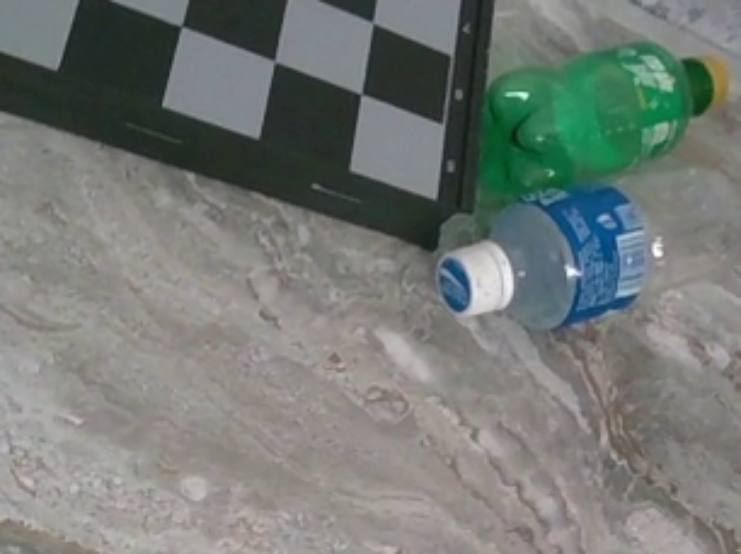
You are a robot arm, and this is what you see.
Operator: Based on the image, is the green bottle at (x=575, y=122) less than 3 cm across? Return a boolean.
Robot: false
Operator: Answer up or down. In the frame, which way is the blue label at (x=596, y=218) from the green bottle at (x=575, y=122)?
Robot: down
Operator: Locate the checkerboard at (x=253, y=10) first; is the blue label at (x=596, y=218) on its left or right side in the image?
Robot: right
Operator: If the robot picked up the checkerboard at (x=253, y=10), which way would it have to carry it in the image to reach the blue label at (x=596, y=218), down or up?
Robot: down
